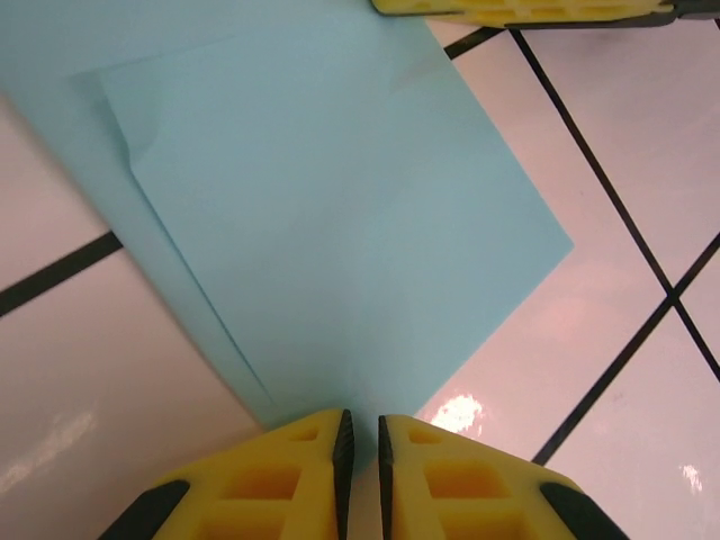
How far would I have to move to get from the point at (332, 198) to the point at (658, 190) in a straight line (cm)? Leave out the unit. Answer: 11.4
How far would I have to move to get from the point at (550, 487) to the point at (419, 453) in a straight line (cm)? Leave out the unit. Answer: 2.0
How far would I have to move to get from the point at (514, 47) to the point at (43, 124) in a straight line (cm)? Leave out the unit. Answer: 12.1
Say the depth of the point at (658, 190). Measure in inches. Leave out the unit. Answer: 5.7
